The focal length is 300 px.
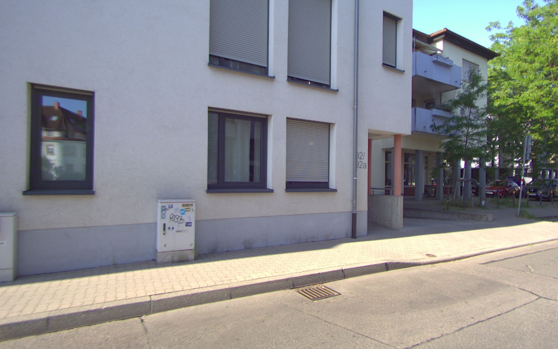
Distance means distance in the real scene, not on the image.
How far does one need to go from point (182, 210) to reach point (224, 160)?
1.53 meters

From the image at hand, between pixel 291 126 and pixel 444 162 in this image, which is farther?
pixel 444 162

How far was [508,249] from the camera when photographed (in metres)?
6.93

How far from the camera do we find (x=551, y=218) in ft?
38.9

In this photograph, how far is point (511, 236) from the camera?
8.19m

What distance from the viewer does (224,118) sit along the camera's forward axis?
6321 mm

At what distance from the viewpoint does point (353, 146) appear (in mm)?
7419

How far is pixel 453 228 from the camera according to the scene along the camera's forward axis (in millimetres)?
8931

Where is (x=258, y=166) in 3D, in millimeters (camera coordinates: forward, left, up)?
(6571, 446, 165)

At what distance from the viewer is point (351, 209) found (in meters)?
7.41

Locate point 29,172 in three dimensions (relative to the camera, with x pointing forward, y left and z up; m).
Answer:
(4.60, 3.79, 0.02)

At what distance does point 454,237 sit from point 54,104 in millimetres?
11144

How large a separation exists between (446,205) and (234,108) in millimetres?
11159

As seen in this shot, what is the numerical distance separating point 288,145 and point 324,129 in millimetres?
1138

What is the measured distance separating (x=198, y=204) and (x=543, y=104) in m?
27.1

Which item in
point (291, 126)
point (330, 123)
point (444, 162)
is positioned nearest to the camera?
point (291, 126)

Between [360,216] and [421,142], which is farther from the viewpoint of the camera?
[421,142]

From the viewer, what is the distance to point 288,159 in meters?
6.87

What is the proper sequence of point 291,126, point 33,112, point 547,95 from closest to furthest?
point 33,112 → point 291,126 → point 547,95

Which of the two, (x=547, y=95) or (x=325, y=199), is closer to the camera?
(x=325, y=199)

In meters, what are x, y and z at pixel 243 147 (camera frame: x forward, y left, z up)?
(6.68, 0.78, 0.58)

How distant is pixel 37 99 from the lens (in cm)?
465

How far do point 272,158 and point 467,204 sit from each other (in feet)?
42.0
